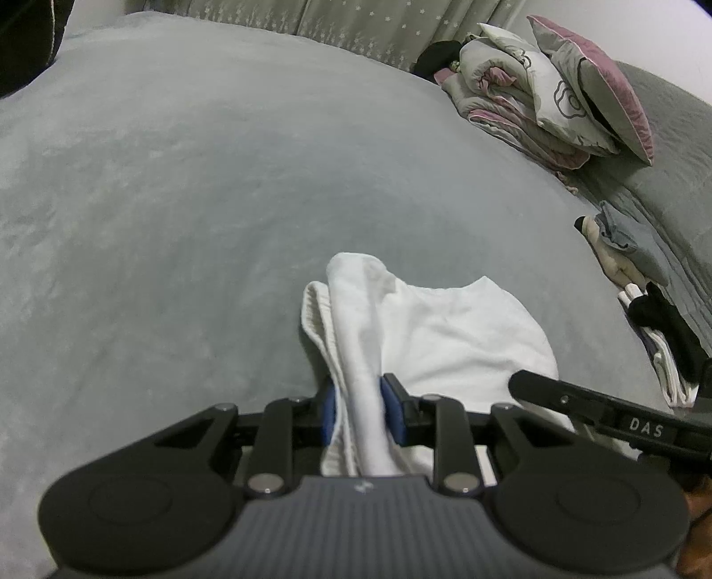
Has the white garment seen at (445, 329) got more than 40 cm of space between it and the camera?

no

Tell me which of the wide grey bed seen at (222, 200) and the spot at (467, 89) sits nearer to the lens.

Should be the wide grey bed seen at (222, 200).

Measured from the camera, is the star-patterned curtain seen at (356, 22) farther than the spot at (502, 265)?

yes

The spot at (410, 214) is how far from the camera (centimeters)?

It's roughly 30.3 cm from the lens.

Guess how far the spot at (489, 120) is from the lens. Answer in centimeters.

Somewhere near 86.0 cm.

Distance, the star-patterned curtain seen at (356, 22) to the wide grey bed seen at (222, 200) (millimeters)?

I'd say 2360 mm.

